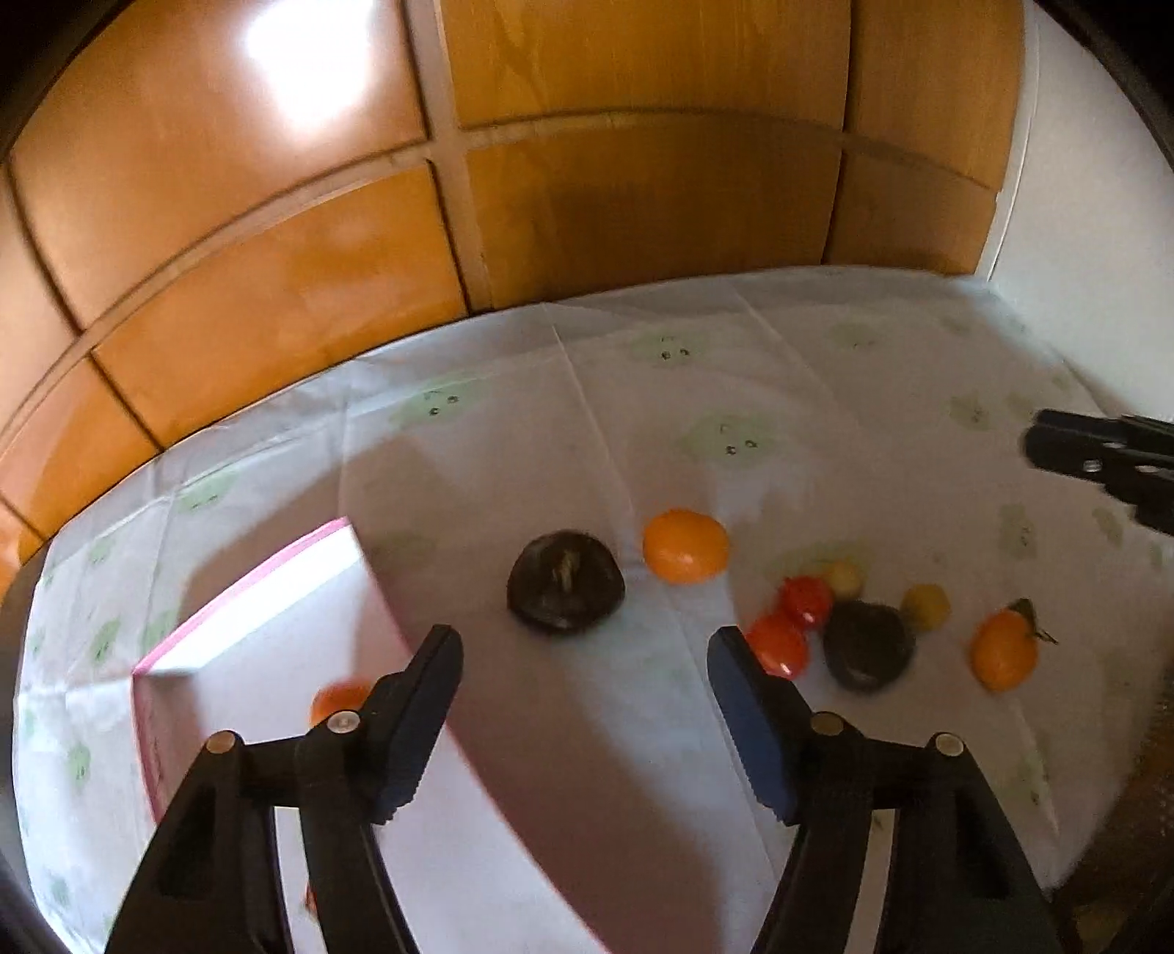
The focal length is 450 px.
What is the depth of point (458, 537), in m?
0.22
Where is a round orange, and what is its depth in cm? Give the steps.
Location: (687, 548)
Opposite edges: (643, 546), (729, 546)
Span in pixels = 729 - 643 = 86 px
Real span ~ 3.9 cm
Depth = focal length * real span / span in pixels = 450 * 3.9 / 86 = 20.4 cm
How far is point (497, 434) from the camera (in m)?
0.26
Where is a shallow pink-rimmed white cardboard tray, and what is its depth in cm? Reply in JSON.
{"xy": [307, 621], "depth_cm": 19.5}
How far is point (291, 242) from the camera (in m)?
0.24
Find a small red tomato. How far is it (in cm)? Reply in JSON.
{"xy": [776, 641], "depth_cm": 16.5}
